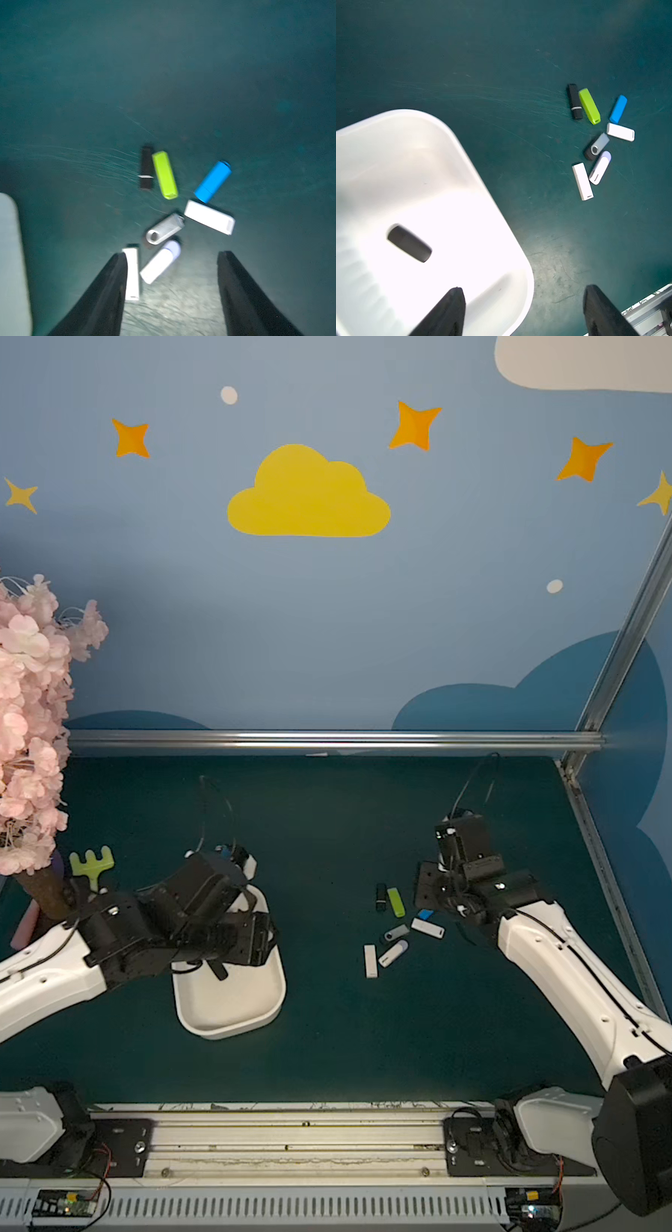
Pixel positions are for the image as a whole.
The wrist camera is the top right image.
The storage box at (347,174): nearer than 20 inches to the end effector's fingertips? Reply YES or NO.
YES
